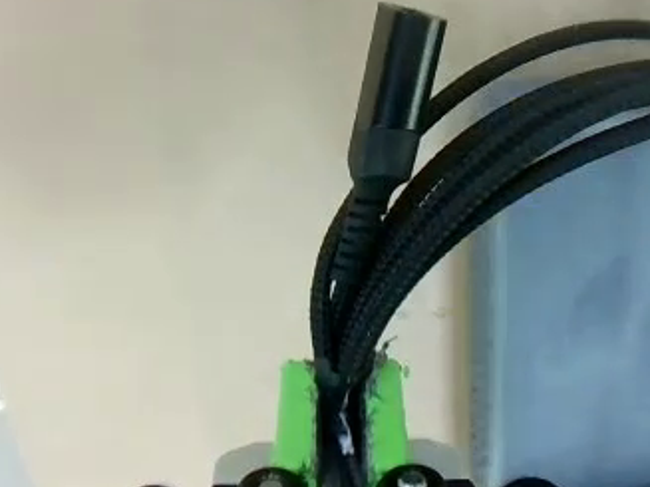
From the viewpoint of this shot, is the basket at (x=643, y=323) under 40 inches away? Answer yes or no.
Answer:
Yes
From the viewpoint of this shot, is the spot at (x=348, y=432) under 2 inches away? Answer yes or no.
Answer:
No
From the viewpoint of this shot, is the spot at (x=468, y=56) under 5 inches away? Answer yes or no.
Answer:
No
